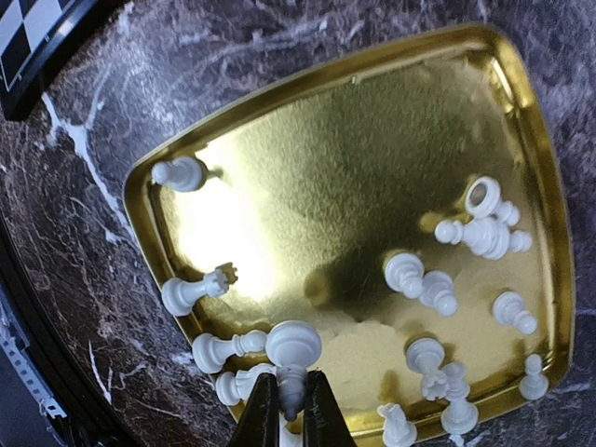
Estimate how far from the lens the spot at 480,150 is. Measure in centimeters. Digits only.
10.9
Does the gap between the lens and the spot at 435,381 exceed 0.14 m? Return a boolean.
False
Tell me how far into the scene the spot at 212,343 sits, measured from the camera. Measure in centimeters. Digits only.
13.6
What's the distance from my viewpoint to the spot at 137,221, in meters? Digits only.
0.131
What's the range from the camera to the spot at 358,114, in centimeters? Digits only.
11.6
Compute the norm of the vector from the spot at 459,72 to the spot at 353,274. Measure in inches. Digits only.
3.7
